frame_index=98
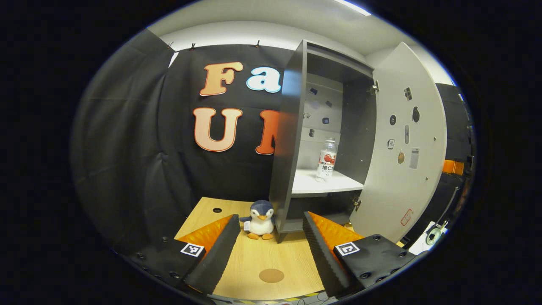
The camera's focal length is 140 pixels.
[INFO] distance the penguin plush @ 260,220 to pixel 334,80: 0.96 metres.
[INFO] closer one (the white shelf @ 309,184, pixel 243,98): The white shelf @ 309,184.
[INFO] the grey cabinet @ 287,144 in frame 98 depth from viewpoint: 0.49 metres.
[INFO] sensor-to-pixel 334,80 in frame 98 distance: 0.65 metres.
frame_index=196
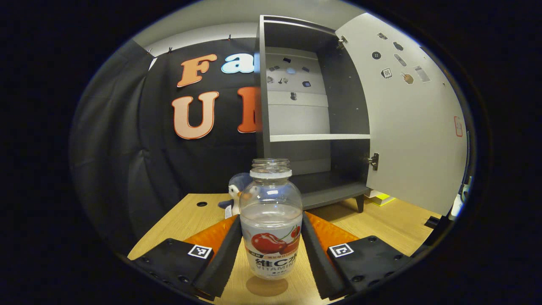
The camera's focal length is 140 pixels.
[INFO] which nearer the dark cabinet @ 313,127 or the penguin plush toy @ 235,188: The penguin plush toy.
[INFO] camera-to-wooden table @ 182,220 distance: 0.42 metres.
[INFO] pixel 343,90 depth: 0.47 metres.
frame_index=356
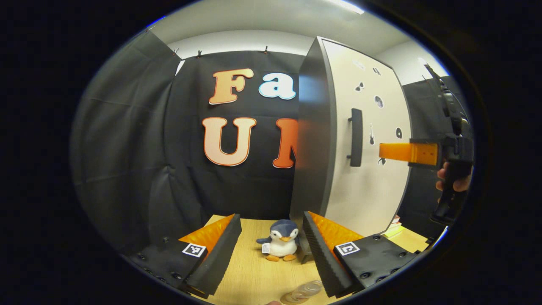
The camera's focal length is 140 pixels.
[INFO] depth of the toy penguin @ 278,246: 0.39 metres.
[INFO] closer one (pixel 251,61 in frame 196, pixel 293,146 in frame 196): Pixel 293,146 in frame 196.
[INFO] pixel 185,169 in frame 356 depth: 0.77 metres.
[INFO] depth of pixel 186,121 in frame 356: 0.75 metres.
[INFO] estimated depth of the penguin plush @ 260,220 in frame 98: 0.53 metres.
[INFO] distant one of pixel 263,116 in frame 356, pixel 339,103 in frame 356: Pixel 263,116 in frame 356.
